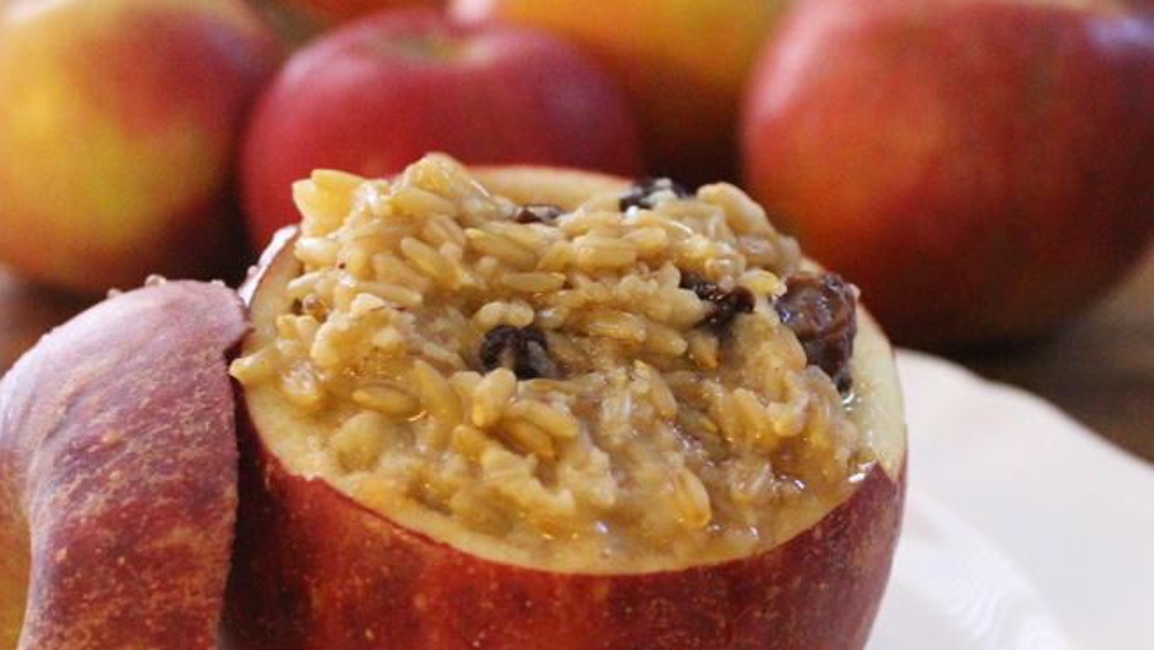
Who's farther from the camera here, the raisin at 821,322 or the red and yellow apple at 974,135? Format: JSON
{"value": "red and yellow apple"}
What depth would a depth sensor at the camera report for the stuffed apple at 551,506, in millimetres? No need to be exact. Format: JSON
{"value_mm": 240}
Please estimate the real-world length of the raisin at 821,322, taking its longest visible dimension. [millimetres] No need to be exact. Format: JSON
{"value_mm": 15}
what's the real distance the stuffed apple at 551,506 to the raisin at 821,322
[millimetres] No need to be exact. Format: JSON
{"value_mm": 46}
